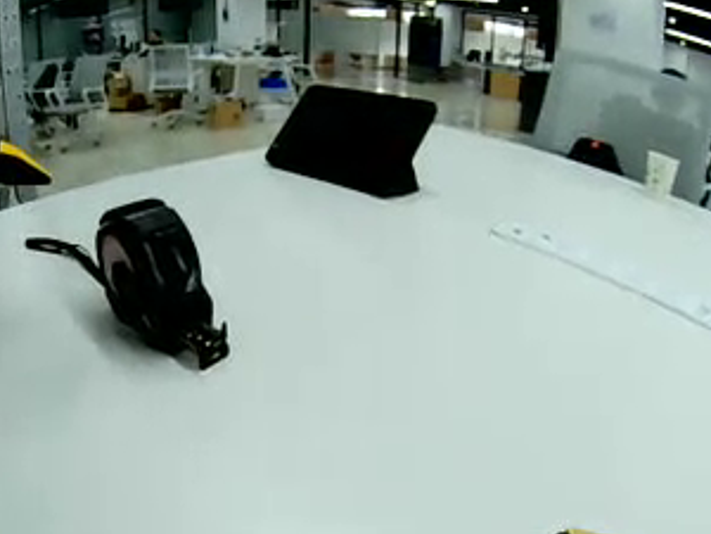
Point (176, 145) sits 3.5 metres from the camera.
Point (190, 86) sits 4.3 metres from the camera.
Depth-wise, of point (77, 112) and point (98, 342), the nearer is point (98, 342).
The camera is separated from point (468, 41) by 5.0 metres.
